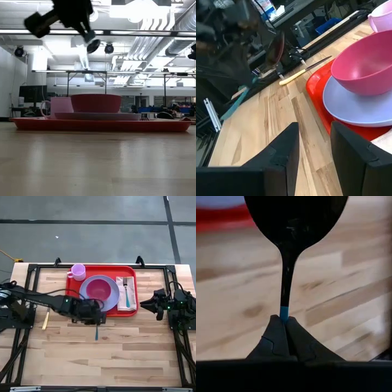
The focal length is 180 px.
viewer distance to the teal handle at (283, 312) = 102 mm
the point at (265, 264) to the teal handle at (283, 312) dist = 180 mm
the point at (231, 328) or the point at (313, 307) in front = the point at (231, 328)
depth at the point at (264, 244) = 260 mm
